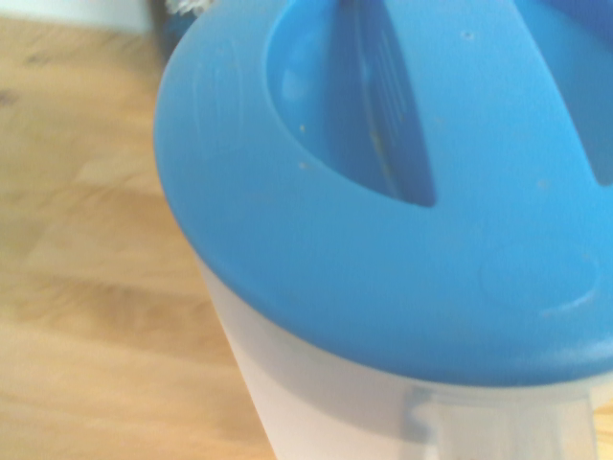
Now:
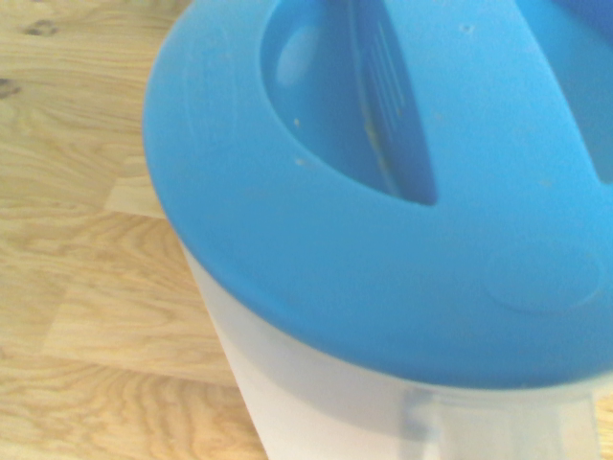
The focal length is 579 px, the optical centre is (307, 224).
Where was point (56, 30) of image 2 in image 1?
[48, 60]
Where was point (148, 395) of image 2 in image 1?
[95, 298]
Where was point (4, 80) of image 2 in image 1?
[6, 92]
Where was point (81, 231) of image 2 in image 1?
[55, 194]
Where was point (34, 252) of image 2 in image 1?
[20, 207]
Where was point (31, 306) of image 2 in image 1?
[14, 241]
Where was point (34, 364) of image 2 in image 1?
[13, 277]
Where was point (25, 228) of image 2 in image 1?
[14, 191]
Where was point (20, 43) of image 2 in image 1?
[20, 68]
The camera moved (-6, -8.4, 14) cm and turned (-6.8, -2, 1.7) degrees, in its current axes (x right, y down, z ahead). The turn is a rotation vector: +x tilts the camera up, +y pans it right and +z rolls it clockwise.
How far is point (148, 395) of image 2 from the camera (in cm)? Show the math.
In image 1: (95, 298)
Lens distortion: small
Corrected for the turn = (95, 298) rotated by (6.8, 2, -1.7) degrees = (121, 234)
Disparity in y = 234 - 395 = -161 px
Pixels from centre = 234 - 224 = 10 px
Depth = (focal length * move down - pixels from centre * move ahead) / disparity = (579 * (-8.4) - 10 * 14) / (-161) = (-4863.6 - 140) / (-161) = -5003.6 / (-161) = 31.1 cm
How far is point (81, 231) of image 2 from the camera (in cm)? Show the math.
In image 1: (55, 194)
Lens distortion: small
Corrected for the turn = (55, 194) rotated by (6.8, 2, -1.7) degrees = (74, 133)
Disparity in y = 133 - 231 = -98 px
Pixels from centre = 133 - 224 = -91 px
Depth = (focal length * move down - pixels from centre * move ahead) / disparity = (579 * (-8.4) - (-91) * 14) / (-98) = (-4863.6 - (-1274)) / (-98) = -3589.6 / (-98) = 36.6 cm
